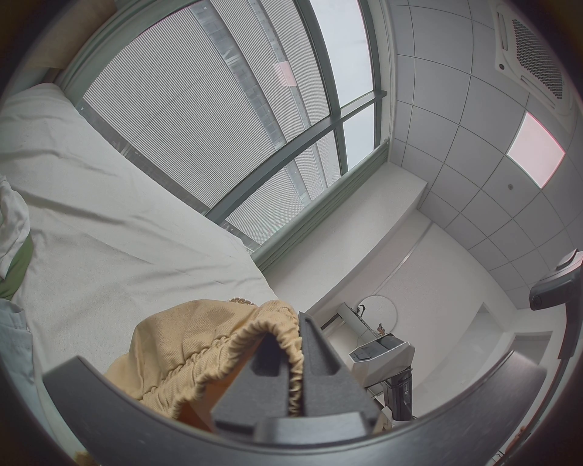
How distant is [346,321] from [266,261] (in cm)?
140.0

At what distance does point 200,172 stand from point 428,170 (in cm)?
284.2

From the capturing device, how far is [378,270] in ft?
7.88

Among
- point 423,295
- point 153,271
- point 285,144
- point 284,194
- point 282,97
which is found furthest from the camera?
point 423,295

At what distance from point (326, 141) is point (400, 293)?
2.49 metres

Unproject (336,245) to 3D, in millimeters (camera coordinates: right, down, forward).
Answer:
(604, 165, 2059)

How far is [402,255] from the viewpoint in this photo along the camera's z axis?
7.714ft

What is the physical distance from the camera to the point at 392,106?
1.48 m

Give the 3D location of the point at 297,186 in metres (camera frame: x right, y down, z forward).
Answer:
(0.067, -0.530, 1.715)

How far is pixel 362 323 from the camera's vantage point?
186.0 cm

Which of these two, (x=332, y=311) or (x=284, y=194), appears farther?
(x=332, y=311)

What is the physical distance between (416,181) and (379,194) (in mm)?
718

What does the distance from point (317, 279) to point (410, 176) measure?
2230mm

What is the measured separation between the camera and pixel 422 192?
6.831 ft

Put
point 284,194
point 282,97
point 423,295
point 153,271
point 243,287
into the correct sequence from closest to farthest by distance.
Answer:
point 153,271 < point 243,287 < point 282,97 < point 284,194 < point 423,295

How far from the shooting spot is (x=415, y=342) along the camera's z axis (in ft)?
5.66

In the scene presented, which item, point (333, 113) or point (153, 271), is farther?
point (333, 113)

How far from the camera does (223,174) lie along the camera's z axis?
121.6cm

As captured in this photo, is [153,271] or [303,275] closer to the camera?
[153,271]

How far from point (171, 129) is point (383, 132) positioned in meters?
2.71

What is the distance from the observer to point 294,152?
1.34 meters

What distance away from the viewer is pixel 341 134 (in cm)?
160.6

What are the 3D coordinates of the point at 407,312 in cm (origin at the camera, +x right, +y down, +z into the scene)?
(183.7, 125.4, 198.9)
